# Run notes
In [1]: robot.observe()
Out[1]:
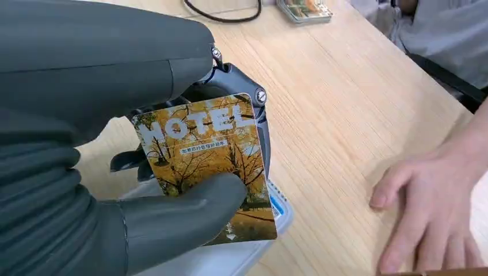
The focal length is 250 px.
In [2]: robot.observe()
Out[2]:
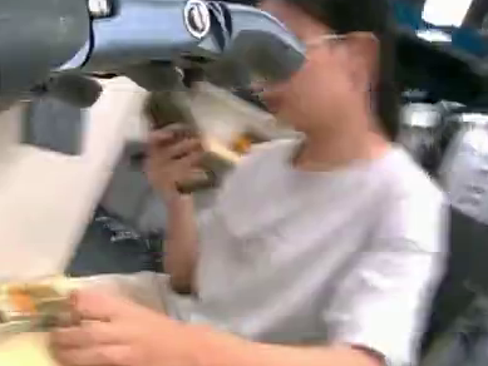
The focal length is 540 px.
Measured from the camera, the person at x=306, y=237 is 0.68 m away.
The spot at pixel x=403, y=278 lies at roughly 0.61 m from the camera.
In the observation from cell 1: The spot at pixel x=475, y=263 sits 0.22 m from the camera.
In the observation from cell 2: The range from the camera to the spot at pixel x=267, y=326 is 0.67 m.
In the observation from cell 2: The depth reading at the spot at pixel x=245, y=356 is 0.51 m.
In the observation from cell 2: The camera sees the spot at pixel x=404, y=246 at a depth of 0.63 m.
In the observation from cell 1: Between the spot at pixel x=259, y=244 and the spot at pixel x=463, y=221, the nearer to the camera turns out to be the spot at pixel x=259, y=244.
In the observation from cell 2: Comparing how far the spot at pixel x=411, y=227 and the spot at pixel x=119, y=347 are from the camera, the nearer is the spot at pixel x=119, y=347.
